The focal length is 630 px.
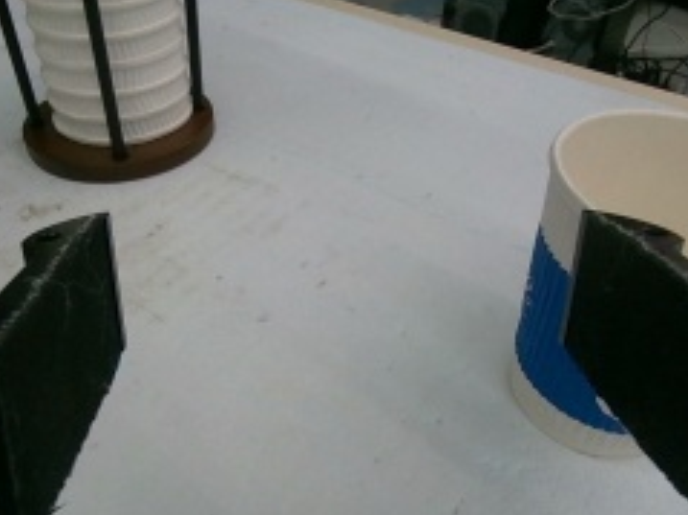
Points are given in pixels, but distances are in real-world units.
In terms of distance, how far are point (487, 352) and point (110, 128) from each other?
8.15 inches

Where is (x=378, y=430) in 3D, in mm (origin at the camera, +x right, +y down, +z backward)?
(12, 59, -213)

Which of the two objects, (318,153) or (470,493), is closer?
(470,493)

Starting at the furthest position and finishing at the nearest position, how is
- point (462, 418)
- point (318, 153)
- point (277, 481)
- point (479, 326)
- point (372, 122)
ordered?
point (372, 122)
point (318, 153)
point (479, 326)
point (462, 418)
point (277, 481)

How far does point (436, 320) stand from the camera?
0.255 m

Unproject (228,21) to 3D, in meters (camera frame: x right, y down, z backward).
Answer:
(-0.093, -0.189, -0.504)

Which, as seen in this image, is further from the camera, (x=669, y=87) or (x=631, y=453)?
(x=669, y=87)

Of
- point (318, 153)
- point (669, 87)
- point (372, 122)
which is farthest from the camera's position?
point (669, 87)

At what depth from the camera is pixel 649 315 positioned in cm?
9.2

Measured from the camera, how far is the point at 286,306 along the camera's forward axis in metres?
0.257

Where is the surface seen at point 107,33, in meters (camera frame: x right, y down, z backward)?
(-0.111, -0.106, -0.290)

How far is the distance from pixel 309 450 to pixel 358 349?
4.9cm

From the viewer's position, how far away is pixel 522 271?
283mm

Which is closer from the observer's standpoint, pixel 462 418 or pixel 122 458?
pixel 122 458

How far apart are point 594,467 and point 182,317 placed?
15.8cm

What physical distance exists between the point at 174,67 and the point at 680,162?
240 mm

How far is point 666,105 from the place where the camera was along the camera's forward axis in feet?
1.403

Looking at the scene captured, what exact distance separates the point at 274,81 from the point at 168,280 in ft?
0.674

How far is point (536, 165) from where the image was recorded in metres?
0.356

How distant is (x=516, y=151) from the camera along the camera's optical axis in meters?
0.366

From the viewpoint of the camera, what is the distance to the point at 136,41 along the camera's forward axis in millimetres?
300

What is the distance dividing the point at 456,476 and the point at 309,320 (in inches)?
3.30

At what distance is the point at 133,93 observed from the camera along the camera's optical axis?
0.312 metres
